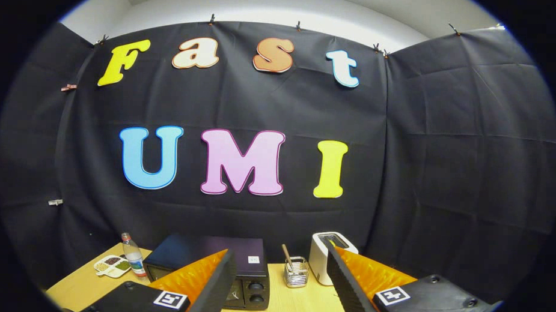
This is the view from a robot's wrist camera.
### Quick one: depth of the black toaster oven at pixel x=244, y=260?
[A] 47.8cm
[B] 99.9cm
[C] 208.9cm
A

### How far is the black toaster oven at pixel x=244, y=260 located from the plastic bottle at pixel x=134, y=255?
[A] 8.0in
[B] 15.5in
B

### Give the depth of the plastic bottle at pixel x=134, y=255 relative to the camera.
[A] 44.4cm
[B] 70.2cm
A

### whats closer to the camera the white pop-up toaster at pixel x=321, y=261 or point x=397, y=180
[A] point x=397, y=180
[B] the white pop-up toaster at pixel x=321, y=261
B

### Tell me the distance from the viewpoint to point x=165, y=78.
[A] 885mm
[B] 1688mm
A

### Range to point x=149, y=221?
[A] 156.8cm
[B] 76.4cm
B

